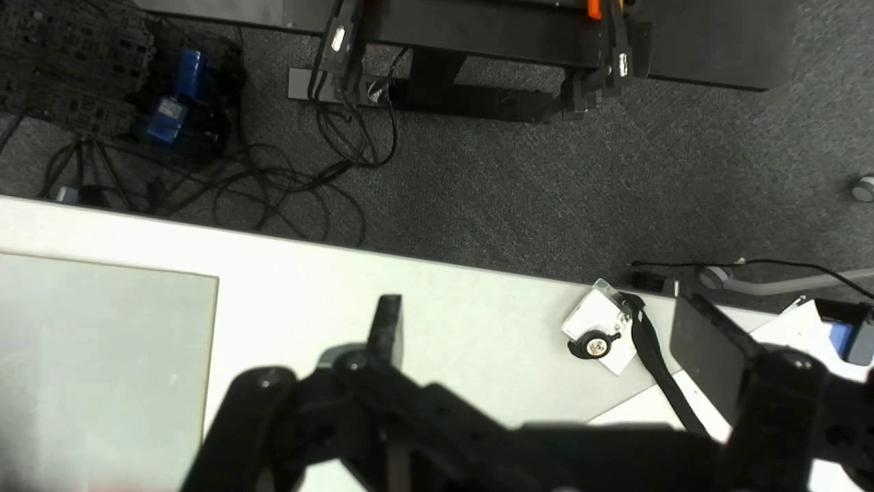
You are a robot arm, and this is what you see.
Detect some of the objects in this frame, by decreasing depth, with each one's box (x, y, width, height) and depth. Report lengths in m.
- blue battery pack: [147, 98, 41, 46]; 1.028 m
- blue battery pack: [175, 49, 32, 50]; 1.015 m
- blue battery pack: [830, 323, 24, 35]; 0.538 m
- black lanyard: [623, 292, 86, 145]; 0.504 m
- gray flat board: [0, 254, 218, 236]; 0.503 m

